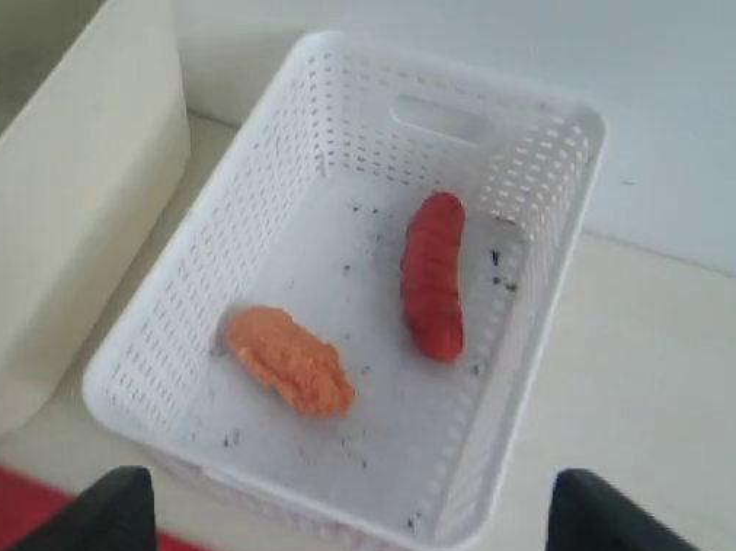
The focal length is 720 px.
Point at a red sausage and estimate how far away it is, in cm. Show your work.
Position in the image: (434, 233)
Edge pixels: (403, 277), (457, 277)
Size in the image = 457 − 403 = 54 px
True size ≈ 2.7 cm
Depth = focal length × true size / size in the image = 720 × 2.7 / 54 = 36.0 cm
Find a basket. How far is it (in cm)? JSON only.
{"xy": [362, 127], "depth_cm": 37.2}
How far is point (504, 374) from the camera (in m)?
0.300
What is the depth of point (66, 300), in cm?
30.9
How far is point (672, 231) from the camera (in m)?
0.370
